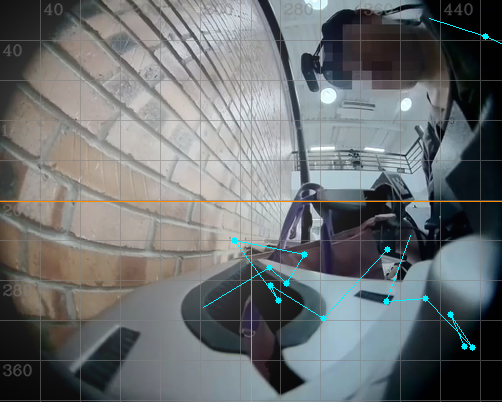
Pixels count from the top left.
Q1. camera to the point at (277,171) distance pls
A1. 117.6 centimeters

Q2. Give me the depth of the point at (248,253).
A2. 52.6 centimeters

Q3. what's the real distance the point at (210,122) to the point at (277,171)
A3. 98.4 centimeters

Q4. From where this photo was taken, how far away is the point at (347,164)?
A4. 343.3 centimeters

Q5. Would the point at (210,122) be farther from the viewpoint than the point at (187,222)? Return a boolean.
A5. True

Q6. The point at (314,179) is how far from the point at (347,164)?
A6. 149.9 centimeters

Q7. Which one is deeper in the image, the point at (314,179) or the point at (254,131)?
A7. The point at (314,179)

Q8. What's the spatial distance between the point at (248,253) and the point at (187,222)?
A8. 38.3 centimeters

